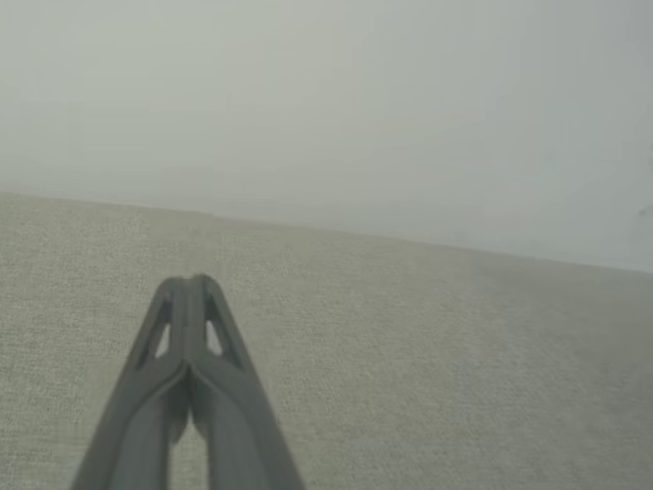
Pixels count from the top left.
Measured from the camera, the spot at pixel (x=61, y=228) is 14.1 inches away.
Straight-line distance, the spot at pixel (x=643, y=87) to the spot at pixel (x=61, y=228): 29.7 inches.
In this photo, of the spot at pixel (x=490, y=0) and the spot at pixel (x=643, y=87), the more distant one is the spot at pixel (x=643, y=87).
The distance of the spot at pixel (x=34, y=160) from the spot at pixel (x=419, y=433) is about 21.1 inches.
The camera depth at the spot at pixel (x=407, y=178) is 28.1 inches.
The distance between the lens and the spot at pixel (x=419, y=433) is 11.1 inches.
The spot at pixel (x=404, y=414) lies at roughly 11.4 inches from the camera.
